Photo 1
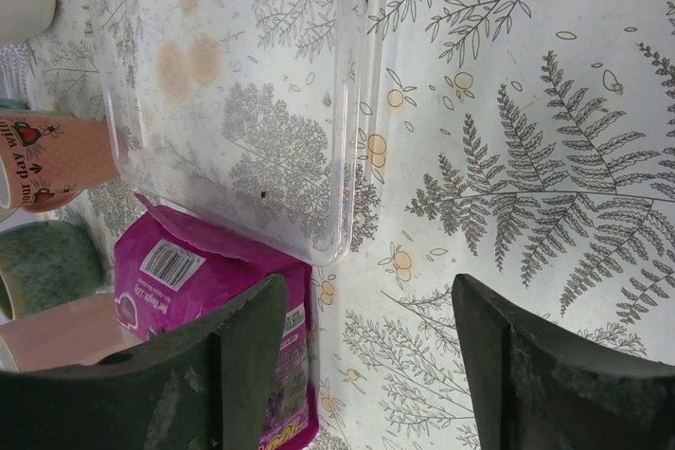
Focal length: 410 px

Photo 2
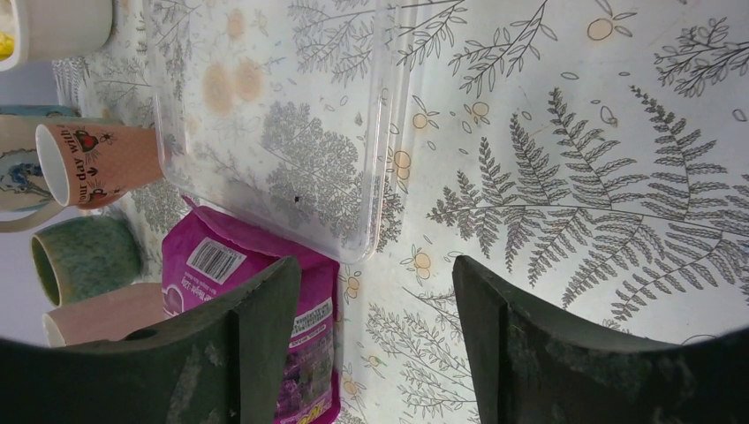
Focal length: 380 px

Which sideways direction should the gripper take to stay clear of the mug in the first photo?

right

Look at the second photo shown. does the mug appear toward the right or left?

left

